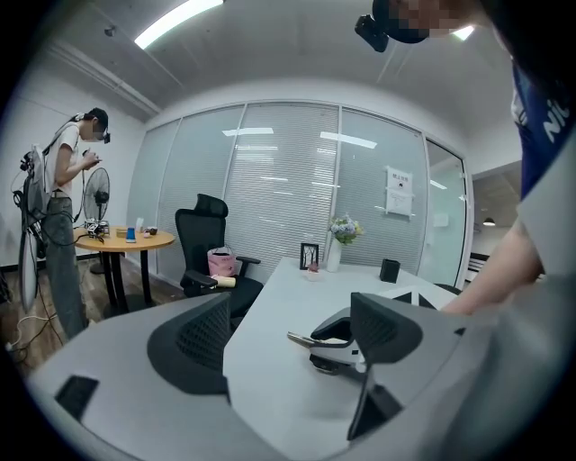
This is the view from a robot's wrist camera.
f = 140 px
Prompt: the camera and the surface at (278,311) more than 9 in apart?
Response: yes

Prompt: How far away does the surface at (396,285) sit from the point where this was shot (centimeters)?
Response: Somewhere near 58.2 cm.

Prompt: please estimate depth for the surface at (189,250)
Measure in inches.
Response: Maybe 33.1 in.

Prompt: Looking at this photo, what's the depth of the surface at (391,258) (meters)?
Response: The camera is 1.143 m from the surface at (391,258).

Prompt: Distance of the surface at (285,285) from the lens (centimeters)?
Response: It's roughly 51.6 cm from the lens.

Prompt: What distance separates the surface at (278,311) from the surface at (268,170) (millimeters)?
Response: approx 1191 mm

